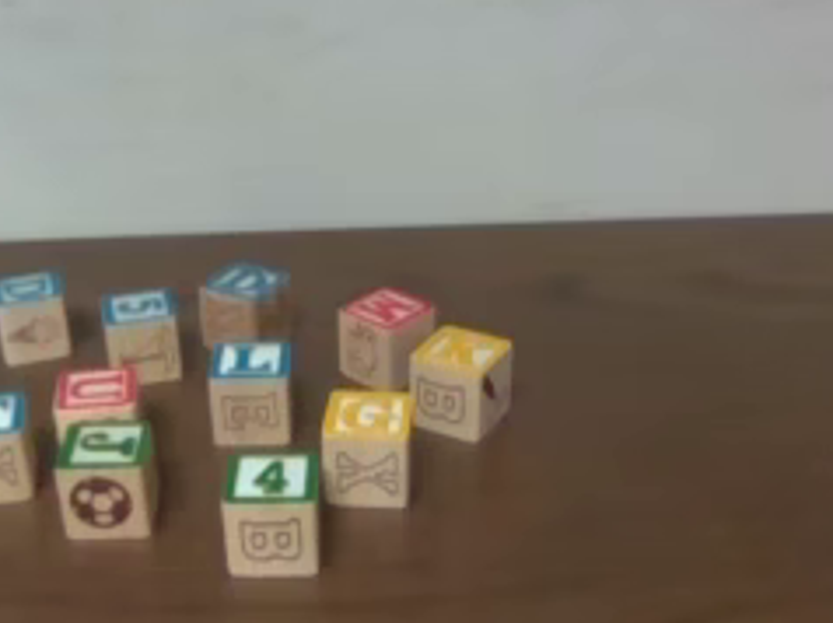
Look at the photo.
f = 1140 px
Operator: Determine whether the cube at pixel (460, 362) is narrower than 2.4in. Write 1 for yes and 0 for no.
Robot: 1
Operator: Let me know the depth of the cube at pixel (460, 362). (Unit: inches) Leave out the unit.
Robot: 16.8
